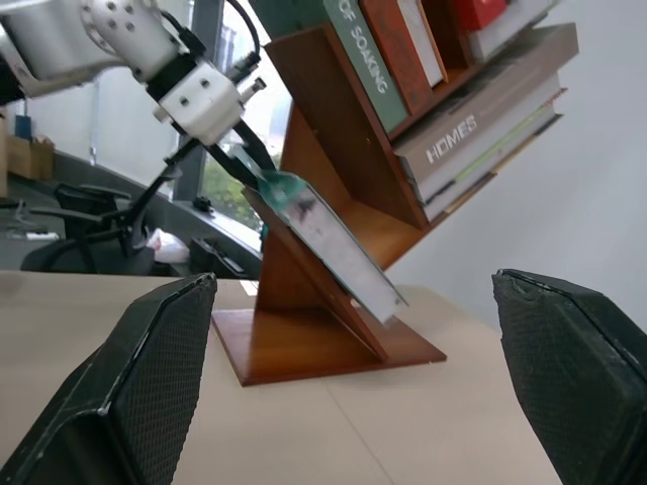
What is the depth value of the book @ <320, 244>? Report lengths in inches.

14.9

What's the distance from my viewpoint to the point at <455, 36>? Report lengths in inches.

16.1

So which is further, the point at <236, 388> or the point at <72, 43>?

point at <236, 388>

